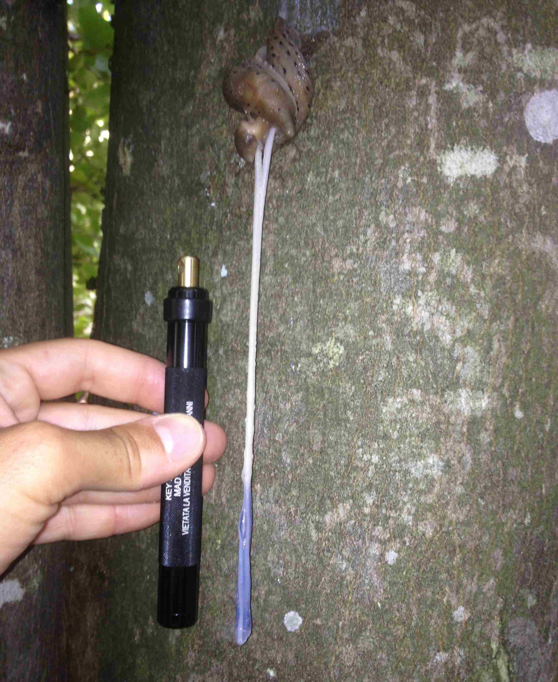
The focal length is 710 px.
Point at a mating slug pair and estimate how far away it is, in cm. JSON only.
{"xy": [271, 89], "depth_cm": 27.7}
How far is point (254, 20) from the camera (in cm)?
28.8
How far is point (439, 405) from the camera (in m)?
0.274
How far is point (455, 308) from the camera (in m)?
0.273
